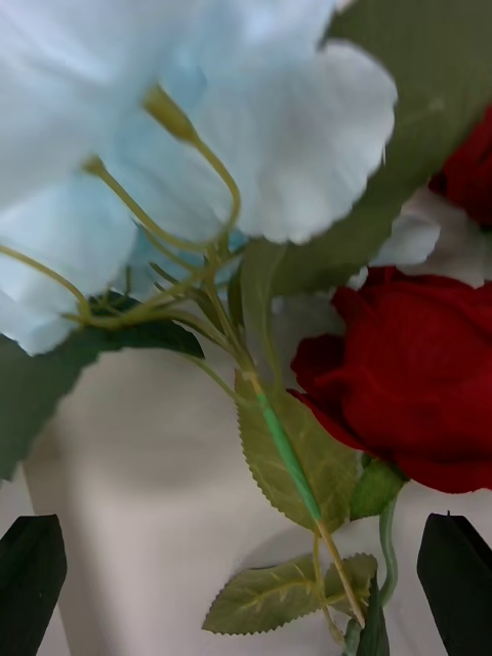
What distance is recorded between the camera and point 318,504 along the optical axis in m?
0.17

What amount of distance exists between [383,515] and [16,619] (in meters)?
0.14

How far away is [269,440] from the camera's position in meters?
0.17

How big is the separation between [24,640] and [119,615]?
113mm

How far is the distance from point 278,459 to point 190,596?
0.07 metres

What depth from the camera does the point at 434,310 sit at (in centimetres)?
11.8

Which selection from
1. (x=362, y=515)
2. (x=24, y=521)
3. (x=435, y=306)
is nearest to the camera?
(x=24, y=521)

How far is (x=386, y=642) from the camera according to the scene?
16.8cm

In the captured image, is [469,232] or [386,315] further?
[469,232]

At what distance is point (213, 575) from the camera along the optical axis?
17.4cm

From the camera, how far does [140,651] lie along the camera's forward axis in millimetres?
173

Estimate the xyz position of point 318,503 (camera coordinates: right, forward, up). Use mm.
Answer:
(31, 168, -74)

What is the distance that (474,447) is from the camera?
0.379ft

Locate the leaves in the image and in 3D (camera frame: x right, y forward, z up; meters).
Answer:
(269,476), at (0.011, 0.174, -0.064)

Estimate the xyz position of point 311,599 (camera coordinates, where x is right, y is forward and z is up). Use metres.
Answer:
(0.029, 0.172, -0.117)

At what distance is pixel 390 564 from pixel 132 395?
0.440 feet

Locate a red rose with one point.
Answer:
(416, 384)

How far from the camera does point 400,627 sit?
0.17m

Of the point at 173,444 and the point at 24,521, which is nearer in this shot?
the point at 24,521
